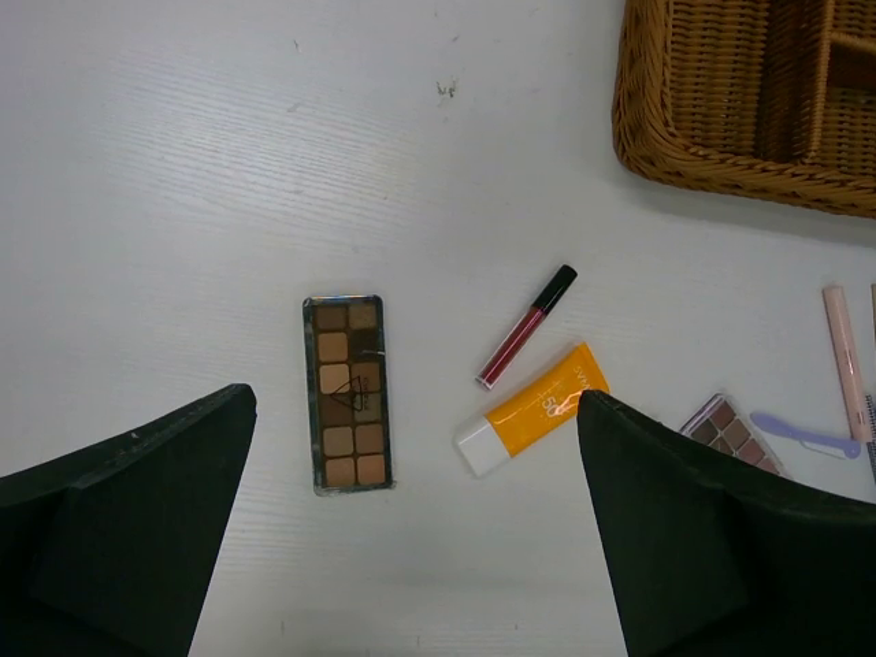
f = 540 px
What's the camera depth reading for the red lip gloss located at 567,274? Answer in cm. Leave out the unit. 37.5
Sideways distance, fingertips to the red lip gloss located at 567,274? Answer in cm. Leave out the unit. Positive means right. +9.9
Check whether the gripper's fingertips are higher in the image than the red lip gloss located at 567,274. no
